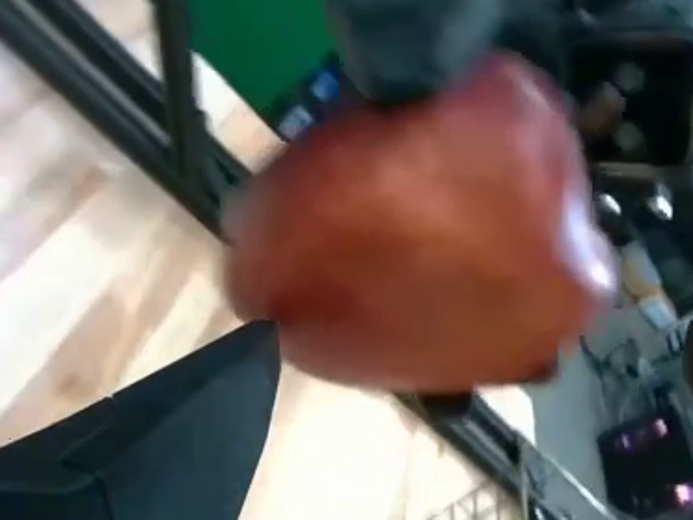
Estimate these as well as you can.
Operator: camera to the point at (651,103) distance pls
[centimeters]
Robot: 17.9 cm
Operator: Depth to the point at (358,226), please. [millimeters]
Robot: 98 mm
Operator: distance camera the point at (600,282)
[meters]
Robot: 0.094 m
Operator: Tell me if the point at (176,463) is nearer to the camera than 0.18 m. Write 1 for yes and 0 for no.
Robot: 1
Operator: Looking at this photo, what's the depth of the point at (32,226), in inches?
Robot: 15.7 in
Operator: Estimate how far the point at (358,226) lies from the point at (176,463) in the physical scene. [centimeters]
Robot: 4.3 cm
